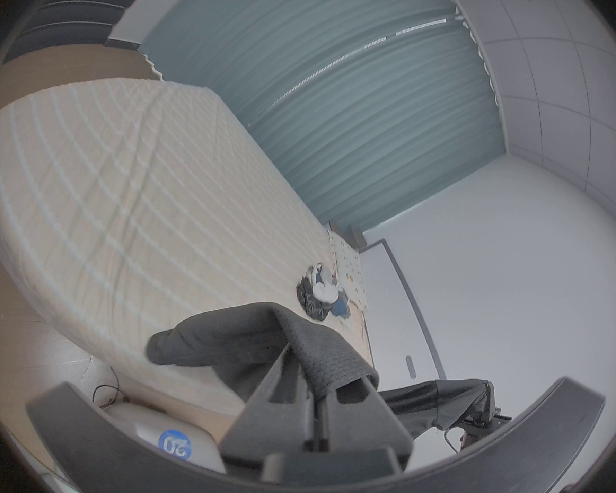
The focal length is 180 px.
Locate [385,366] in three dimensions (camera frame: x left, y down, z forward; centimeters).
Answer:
(-51.0, 81.0, 101.6)

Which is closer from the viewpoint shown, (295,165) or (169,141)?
(169,141)

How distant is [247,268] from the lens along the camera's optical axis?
60.3 centimetres

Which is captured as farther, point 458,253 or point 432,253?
point 432,253

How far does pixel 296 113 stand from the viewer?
136.5 cm

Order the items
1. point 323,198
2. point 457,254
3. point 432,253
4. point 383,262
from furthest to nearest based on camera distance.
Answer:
point 323,198
point 383,262
point 432,253
point 457,254

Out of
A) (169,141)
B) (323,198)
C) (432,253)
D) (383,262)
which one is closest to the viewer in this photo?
(169,141)

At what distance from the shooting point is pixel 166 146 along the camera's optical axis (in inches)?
18.40

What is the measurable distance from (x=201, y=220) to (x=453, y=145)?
232.7 cm

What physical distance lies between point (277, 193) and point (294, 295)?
674 millimetres

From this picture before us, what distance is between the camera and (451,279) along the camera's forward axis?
1117mm

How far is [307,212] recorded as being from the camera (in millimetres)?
1507

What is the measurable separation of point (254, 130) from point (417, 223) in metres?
1.870

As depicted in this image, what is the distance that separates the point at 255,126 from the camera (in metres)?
1.430

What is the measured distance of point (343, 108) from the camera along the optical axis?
132.8cm

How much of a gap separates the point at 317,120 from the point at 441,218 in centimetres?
152.6

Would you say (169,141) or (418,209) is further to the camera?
(418,209)

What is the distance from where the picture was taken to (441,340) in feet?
2.957

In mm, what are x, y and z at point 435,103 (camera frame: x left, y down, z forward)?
(-1221, -1377, 1186)

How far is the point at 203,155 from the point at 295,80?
47.84 inches

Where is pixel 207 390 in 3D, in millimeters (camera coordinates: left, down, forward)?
(226, 322, 305)

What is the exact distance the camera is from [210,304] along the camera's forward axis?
0.421m

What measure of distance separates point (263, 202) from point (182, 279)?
24.71 inches
